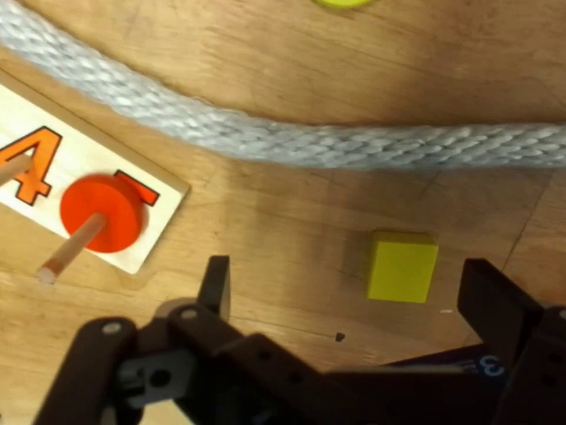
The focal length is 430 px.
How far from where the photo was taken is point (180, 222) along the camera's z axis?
20.7 centimetres

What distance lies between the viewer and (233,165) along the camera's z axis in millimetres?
192

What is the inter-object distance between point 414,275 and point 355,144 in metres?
0.069

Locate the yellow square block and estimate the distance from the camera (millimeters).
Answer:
(402, 268), 196 millimeters

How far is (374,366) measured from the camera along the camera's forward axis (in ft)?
0.789

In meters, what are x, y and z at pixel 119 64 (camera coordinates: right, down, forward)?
(-0.064, -0.058, 0.168)

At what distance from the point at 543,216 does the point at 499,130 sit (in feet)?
0.177

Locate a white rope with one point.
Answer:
(299, 141)

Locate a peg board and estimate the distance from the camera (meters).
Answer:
(161,206), 0.190 meters

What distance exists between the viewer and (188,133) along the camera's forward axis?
0.171 m

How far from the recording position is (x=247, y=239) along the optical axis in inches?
8.22

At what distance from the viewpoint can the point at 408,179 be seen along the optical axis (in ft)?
0.624

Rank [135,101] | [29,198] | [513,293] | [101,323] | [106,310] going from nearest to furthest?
1. [101,323]
2. [513,293]
3. [135,101]
4. [29,198]
5. [106,310]

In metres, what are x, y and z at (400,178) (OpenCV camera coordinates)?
(0.051, -0.015, 0.190)

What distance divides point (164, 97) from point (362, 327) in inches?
5.91

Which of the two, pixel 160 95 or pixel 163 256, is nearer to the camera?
pixel 160 95

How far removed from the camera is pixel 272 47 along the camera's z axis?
0.556ft

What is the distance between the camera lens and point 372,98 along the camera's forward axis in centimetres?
17.6

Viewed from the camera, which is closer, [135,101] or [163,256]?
[135,101]

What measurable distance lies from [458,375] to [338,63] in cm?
12.1
